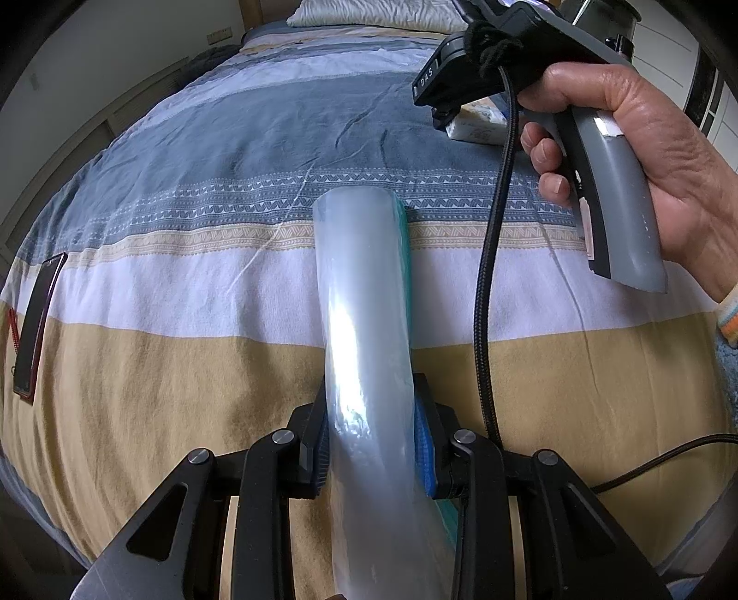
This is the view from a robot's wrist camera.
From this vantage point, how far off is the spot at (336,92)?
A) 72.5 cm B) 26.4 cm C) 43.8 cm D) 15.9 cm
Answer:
B
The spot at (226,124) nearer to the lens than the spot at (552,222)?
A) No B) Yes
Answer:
A
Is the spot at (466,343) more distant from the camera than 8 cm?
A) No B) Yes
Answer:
B
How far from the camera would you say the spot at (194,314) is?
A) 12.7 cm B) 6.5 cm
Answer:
A
